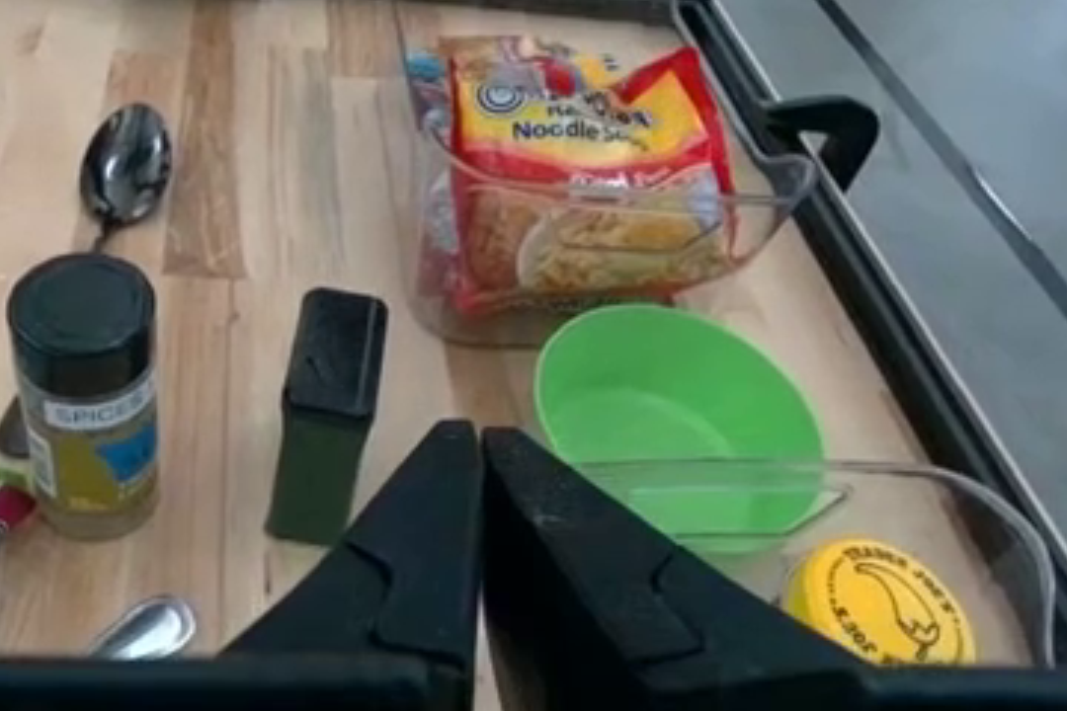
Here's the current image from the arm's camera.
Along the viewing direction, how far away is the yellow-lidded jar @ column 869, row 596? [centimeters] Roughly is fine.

26

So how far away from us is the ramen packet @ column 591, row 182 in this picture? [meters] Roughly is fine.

0.41

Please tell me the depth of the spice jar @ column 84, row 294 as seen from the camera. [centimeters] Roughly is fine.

30

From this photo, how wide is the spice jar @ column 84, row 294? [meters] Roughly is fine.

0.04

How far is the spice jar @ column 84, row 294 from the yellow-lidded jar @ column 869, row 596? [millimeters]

239

